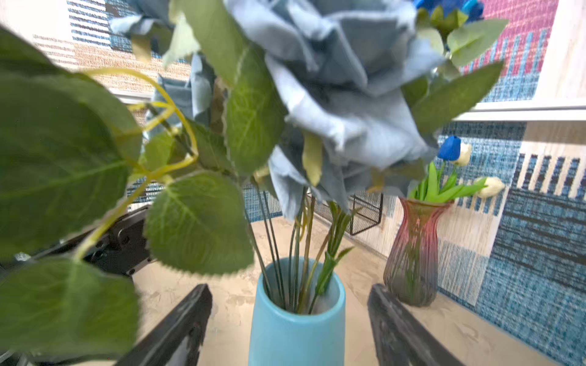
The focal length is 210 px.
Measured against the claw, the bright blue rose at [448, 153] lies right.
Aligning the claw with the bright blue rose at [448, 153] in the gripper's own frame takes 0.292 meters right and 0.039 meters down.
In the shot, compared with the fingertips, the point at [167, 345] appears lower.
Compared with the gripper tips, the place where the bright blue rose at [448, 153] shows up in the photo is higher.
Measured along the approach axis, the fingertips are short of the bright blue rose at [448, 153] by 0.289 meters.
